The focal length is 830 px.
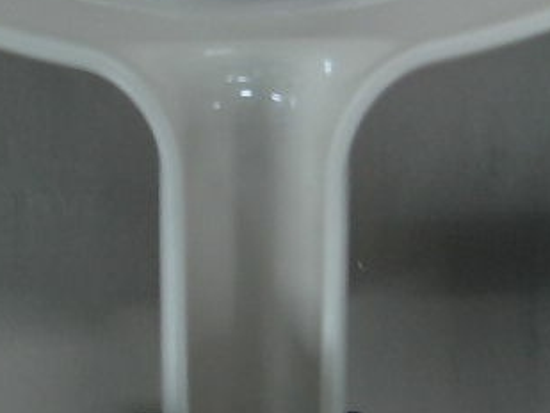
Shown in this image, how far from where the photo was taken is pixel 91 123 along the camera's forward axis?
0.227 meters

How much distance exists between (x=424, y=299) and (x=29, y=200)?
11.4 centimetres

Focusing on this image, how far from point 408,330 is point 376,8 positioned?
0.097m

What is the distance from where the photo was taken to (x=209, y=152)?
0.479ft

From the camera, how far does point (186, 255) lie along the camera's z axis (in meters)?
0.143

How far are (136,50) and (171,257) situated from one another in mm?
36

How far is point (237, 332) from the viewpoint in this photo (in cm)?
14.8

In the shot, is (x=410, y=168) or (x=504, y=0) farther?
(x=410, y=168)

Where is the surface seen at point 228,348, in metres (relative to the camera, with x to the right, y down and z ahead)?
(-0.008, 0.025, 0.147)

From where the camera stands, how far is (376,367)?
0.789ft

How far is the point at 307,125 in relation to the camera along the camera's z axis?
14.7cm

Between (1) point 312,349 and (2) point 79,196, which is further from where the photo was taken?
(2) point 79,196

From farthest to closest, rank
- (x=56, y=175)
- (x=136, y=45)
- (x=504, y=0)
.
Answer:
1. (x=56, y=175)
2. (x=504, y=0)
3. (x=136, y=45)

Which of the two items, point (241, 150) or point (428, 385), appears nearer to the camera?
point (241, 150)

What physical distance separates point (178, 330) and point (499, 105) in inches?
5.05

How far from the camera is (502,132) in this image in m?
0.233

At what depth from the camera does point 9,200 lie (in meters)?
0.228

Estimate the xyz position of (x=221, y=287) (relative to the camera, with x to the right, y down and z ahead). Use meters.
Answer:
(-0.009, 0.014, 0.147)

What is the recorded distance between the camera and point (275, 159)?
0.148 metres

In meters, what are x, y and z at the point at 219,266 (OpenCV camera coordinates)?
(-0.010, 0.011, 0.146)

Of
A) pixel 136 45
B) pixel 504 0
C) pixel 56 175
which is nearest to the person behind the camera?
pixel 136 45
